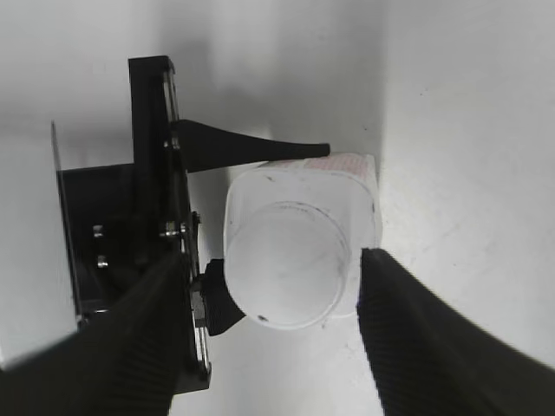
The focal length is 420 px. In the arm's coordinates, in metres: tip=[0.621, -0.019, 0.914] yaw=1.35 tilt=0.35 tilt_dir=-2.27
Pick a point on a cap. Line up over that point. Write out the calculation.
Cap: at (288, 264)
Spot straight below the gripper: (277, 278)
Gap right in the image ≈ 0.003 m
Gap up in the image ≈ 0.004 m
Image right, in the arm's axes = (cos(yaw), sin(yaw)) = (cos(1.35), sin(1.35)) = (0.219, 0.976)
Image up, in the arm's axes = (-sin(yaw), cos(yaw)) = (-0.976, 0.219)
Move = gap right × image right + gap up × image up = 0.003 × (0.219, 0.976) + 0.004 × (-0.976, 0.219) = (-0.003, 0.004) m
Target = tip + move = (0.621, -0.019) + (-0.003, 0.004) = (0.618, -0.015) m
Length of the move = √((-0.003)² + 0.004²) = 0.005 m
Lined up to begin with (within 0.02 m)? 0.005 < 0.02, so yes
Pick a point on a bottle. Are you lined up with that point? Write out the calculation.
Bottle: at (299, 199)
Spot straight below the gripper: (277, 278)
Gap right in the image ≈ 0.001 m
Gap up in the image ≈ 0.018 m
Image right, in the arm's axes = (cos(yaw), sin(yaw)) = (cos(1.35), sin(1.35)) = (0.219, 0.976)
Image up, in the arm's axes = (-sin(yaw), cos(yaw)) = (-0.976, 0.219)
Move = gap right × image right + gap up × image up = 0.001 × (0.219, 0.976) + 0.018 × (-0.976, 0.219) = (-0.017, 0.005) m
Target = tip + move = (0.621, -0.019) + (-0.017, 0.005) = (0.604, -0.014) m
Length of the move = √((-0.017)² + 0.005²) = 0.018 m
Lined up (within 0.02 m)? 0.018 < 0.02, so yes
